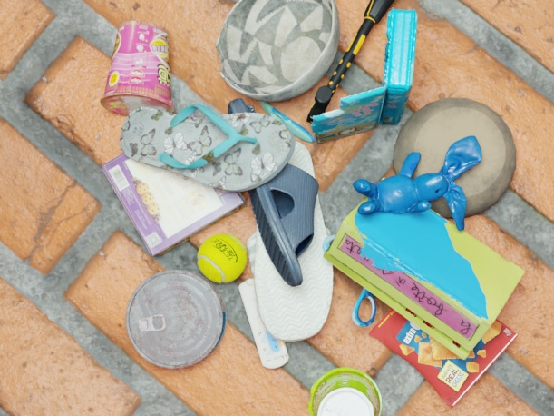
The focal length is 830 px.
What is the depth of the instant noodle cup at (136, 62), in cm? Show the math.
Opposite edges: (127, 21), (127, 115)
Real size ≈ 12.5 cm
Size in pixels = 115 − 21 = 94 px
Distance from the camera = focal length × real size / size in pixels = 830 × 12.5 / 94 = 110.4 cm
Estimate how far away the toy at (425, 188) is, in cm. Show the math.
Opposite edges: (358, 212), (476, 137)
Real size ≈ 16.9 cm
Size in pixels = √((476 − 358)² + (212 − 137)²) = 140 px
Distance from the camera = focal length × real size / size in pixels = 830 × 16.9 / 140 = 100.2 cm
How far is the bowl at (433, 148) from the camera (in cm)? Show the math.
Opposite edges: (406, 121), (509, 184)
Real size ≈ 15.8 cm
Size in pixels = √((509 − 406)² + (184 − 121)²) = 121 px
Distance from the camera = focal length × real size / size in pixels = 830 × 15.8 / 121 = 108.4 cm
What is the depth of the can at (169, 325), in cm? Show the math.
Opposite edges: (125, 320), (225, 320)
Real size ≈ 13.4 cm
Size in pixels = 225 − 125 = 100 px
Distance from the camera = focal length × real size / size in pixels = 830 × 13.4 / 100 = 111.2 cm
